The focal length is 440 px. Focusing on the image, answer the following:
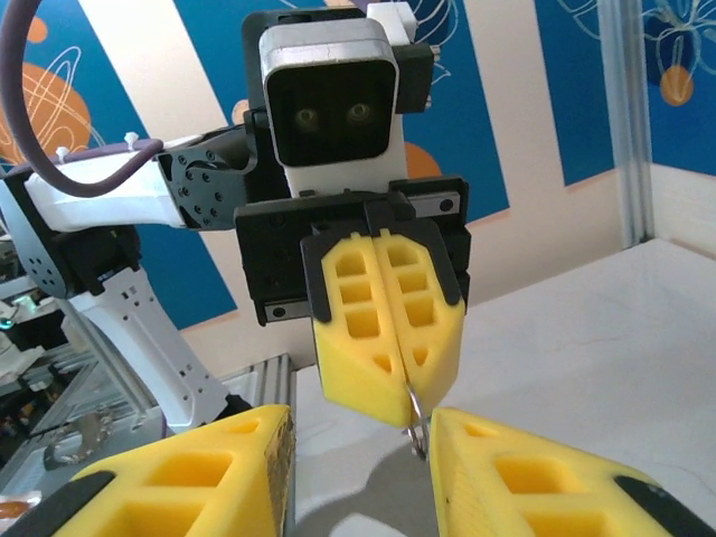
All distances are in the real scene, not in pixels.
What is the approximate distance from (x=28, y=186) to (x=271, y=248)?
0.32 metres

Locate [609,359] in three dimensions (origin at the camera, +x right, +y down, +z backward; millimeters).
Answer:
(336, 121, -579)

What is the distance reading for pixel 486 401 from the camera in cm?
58.8

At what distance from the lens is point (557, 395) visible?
0.56 metres

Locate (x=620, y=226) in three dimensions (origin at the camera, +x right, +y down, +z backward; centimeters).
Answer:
(51.7, -8.2, -85.2)

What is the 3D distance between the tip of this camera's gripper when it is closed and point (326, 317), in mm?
50

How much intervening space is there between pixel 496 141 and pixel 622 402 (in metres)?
0.46

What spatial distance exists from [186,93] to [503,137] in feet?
1.73

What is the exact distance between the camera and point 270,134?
0.831 ft

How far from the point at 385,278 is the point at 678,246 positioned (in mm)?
806

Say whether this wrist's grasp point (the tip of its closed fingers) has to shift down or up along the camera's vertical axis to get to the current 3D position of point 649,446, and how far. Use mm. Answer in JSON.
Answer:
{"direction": "down", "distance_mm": 153}

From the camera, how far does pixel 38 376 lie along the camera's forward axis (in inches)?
46.06

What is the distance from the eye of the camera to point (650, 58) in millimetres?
689

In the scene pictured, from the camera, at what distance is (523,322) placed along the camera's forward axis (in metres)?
0.71

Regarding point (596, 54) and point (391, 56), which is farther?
point (596, 54)

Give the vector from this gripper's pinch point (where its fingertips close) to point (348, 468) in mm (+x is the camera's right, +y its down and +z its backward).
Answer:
(-11, 224, -470)

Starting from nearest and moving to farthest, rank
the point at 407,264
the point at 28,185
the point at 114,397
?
the point at 407,264, the point at 28,185, the point at 114,397

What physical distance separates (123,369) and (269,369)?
0.839 feet

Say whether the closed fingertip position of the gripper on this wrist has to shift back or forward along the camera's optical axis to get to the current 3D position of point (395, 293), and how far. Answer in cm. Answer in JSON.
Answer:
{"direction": "forward", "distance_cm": 5.3}

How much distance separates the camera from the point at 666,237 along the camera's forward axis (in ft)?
2.62

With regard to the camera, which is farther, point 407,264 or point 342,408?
point 342,408

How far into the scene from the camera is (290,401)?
2.418 ft

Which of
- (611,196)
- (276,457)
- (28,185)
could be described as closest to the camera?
(276,457)

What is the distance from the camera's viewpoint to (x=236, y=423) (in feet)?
0.27

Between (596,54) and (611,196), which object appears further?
(611,196)

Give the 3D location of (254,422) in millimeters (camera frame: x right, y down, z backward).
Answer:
(-19, 29, -82)

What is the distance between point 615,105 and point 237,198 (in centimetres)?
75.1
